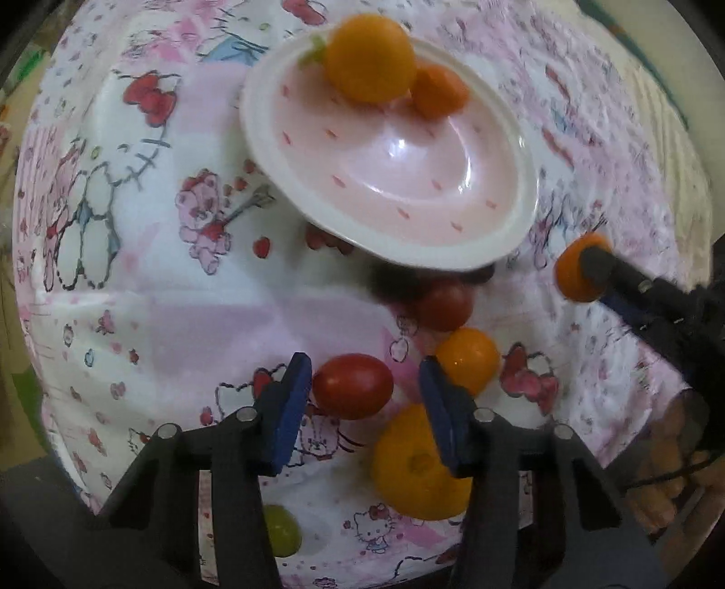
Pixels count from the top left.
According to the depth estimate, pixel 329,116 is 15 centimeters from the camera.
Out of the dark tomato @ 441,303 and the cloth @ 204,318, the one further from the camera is the dark tomato.
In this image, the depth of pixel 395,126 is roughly 16 centimeters.
